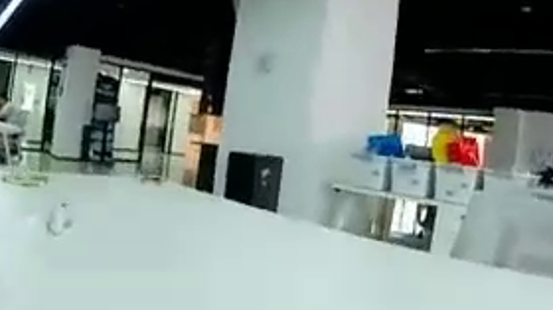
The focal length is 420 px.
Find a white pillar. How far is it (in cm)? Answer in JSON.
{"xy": [313, 38], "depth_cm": 308.1}
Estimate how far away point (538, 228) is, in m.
1.146
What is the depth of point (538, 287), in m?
0.801
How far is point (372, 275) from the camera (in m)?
0.834
